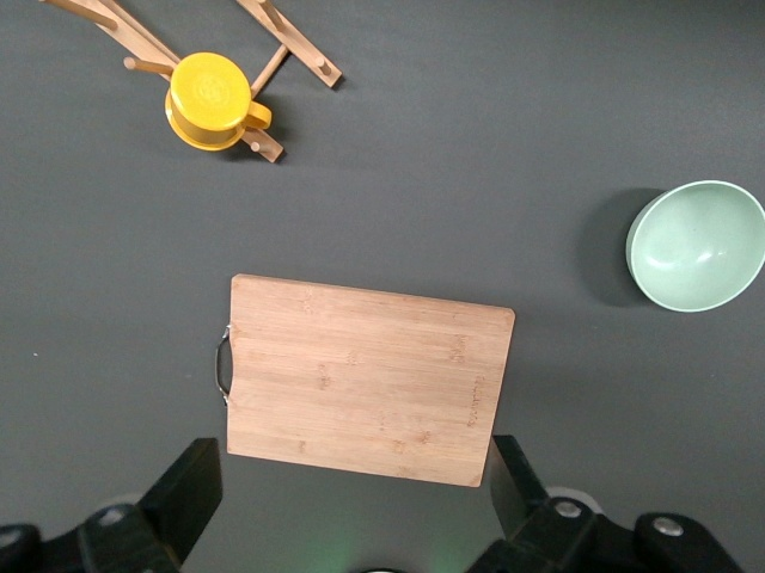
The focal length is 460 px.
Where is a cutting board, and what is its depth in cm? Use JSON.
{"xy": [354, 379], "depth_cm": 56.4}
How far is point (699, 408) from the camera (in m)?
0.565
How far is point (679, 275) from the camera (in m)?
0.513
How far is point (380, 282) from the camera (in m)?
0.544
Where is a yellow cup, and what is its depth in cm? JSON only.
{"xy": [210, 108], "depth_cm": 40.2}
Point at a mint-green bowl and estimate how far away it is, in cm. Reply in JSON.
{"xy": [697, 239], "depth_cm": 50.6}
